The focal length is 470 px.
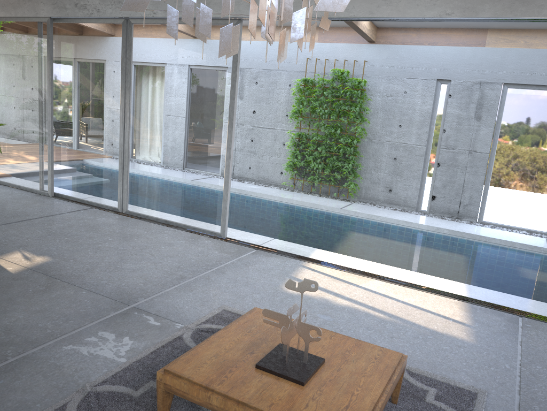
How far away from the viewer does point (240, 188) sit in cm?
982

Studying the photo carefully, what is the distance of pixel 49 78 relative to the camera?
725cm

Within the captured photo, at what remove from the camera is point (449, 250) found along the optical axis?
6942mm

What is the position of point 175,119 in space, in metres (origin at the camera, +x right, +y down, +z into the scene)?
(-1.31, -1.15, 6.35)

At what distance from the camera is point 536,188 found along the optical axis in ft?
26.8

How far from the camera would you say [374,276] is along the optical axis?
528 centimetres

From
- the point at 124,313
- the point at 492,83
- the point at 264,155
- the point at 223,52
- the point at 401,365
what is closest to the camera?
the point at 223,52

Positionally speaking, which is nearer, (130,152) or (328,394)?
(328,394)

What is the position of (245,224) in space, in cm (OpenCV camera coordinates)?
(-43, 29, 731)

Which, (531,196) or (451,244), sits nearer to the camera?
(451,244)

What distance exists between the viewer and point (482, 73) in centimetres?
824

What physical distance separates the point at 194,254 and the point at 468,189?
5506 mm

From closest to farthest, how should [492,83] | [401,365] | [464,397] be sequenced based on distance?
[401,365] < [464,397] < [492,83]

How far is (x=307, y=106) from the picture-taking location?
9.85 meters

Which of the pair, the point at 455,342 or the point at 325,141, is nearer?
the point at 455,342

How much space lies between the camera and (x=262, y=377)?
2549mm

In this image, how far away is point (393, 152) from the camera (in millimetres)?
9155

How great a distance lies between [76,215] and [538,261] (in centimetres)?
659

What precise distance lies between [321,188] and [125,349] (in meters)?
6.96

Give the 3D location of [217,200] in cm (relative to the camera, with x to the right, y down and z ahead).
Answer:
(-73, -6, 621)

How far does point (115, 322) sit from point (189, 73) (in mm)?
3570

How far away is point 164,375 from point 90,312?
161 centimetres

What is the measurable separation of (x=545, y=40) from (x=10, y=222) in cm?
857
